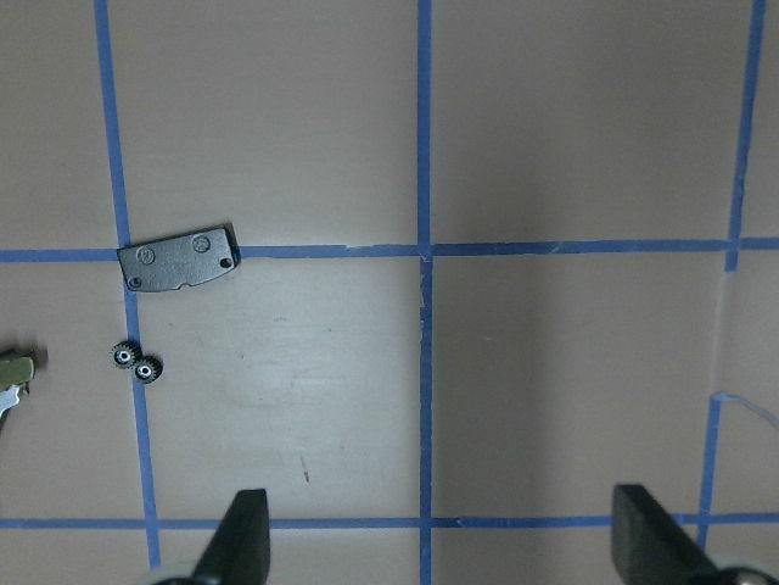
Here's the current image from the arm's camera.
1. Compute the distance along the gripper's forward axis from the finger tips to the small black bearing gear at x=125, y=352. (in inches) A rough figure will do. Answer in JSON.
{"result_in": 12}
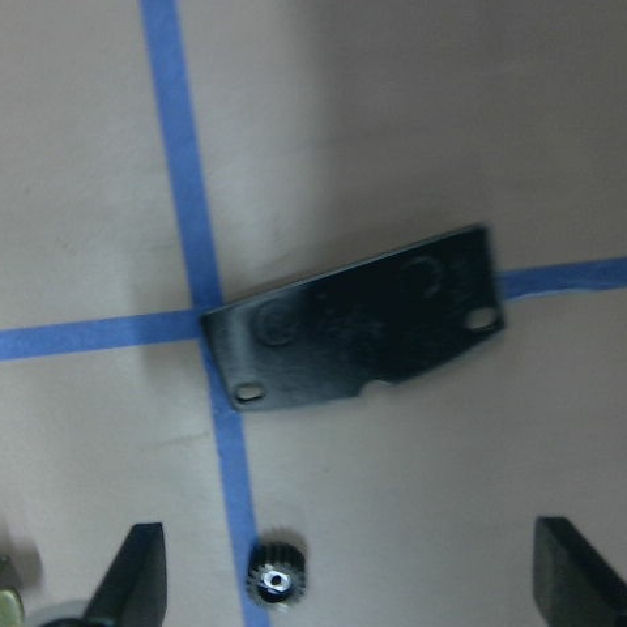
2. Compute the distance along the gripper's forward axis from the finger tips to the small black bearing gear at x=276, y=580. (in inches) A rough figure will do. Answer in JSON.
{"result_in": 2}
